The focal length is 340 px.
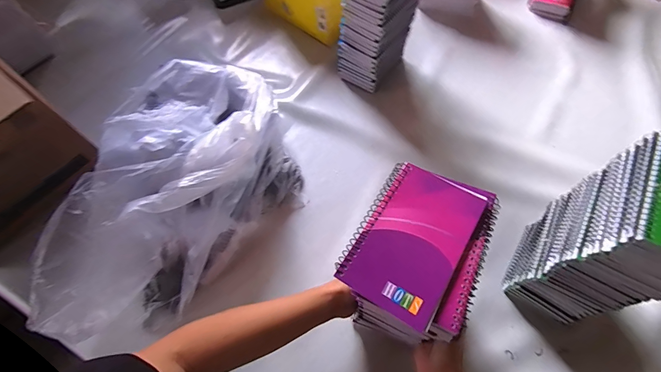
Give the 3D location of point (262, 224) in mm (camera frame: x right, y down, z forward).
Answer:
(-116, 65, 587)

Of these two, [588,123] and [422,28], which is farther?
[422,28]

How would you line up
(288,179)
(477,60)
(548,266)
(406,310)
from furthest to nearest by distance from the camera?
(477,60)
(288,179)
(548,266)
(406,310)

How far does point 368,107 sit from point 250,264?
0.39m

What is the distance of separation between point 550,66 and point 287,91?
56.9 cm

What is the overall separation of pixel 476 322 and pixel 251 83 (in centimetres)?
54.3

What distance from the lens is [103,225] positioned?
47.2 centimetres

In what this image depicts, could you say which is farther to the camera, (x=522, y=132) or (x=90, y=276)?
(x=522, y=132)

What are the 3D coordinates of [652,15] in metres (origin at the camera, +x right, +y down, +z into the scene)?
(0.734, -0.389, 0.781)

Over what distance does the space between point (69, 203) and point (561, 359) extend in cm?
71.6

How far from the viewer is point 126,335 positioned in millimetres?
490

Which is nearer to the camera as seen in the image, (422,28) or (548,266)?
(548,266)

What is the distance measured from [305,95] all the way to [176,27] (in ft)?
1.21

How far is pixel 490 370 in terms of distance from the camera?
1.627 feet

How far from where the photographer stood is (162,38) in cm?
79.2

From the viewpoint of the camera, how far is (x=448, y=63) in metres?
0.76

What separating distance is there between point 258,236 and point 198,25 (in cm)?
55.8

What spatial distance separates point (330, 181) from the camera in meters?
0.64

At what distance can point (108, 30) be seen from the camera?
82.7 centimetres

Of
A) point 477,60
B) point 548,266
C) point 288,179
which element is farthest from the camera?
point 477,60

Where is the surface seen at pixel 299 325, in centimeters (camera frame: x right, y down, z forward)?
(-3.9, 17.5, 42.8)

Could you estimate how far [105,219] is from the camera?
0.48 m

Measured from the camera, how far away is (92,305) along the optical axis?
43.4 centimetres
